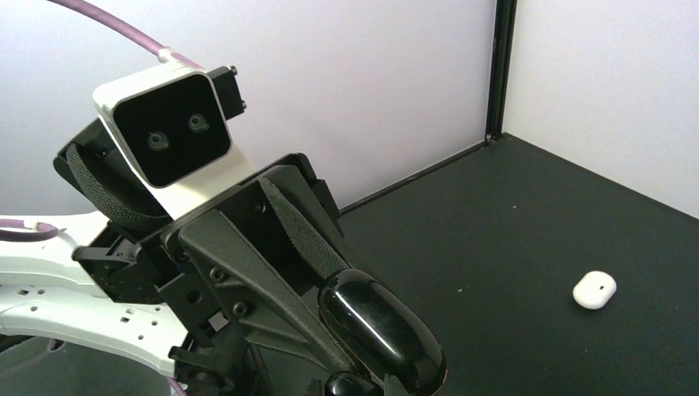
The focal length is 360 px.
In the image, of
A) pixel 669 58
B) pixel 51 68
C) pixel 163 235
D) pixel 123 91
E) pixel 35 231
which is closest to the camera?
pixel 123 91

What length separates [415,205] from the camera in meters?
0.727

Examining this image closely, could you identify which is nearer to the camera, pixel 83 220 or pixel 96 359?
pixel 83 220

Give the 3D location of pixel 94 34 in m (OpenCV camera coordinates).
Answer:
(-0.335, -0.220, 0.470)

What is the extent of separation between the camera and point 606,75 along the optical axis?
0.634 metres

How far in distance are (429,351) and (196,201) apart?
5.18 inches

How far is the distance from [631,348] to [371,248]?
15.33 inches

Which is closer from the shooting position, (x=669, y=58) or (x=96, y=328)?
(x=96, y=328)

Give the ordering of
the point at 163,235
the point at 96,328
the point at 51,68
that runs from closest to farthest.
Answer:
the point at 163,235 < the point at 96,328 < the point at 51,68

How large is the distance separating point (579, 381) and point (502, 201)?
0.343 meters

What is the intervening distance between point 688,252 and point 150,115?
728 millimetres

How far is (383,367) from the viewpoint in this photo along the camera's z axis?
0.116 meters

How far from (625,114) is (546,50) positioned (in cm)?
19.7

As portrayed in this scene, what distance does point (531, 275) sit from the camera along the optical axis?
0.554m

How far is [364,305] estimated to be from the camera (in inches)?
4.87

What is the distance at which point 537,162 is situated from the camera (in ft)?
2.517

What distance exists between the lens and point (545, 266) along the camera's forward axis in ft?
1.844

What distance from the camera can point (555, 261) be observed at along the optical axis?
1.852ft

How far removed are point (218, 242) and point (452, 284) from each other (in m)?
0.485

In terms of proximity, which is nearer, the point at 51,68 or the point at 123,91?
the point at 123,91

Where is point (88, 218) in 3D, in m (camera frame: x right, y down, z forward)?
(-0.223, 0.016, 0.307)

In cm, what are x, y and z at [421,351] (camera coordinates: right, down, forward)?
(2.5, 4.9, 11.5)

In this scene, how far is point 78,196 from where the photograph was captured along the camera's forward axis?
558 millimetres
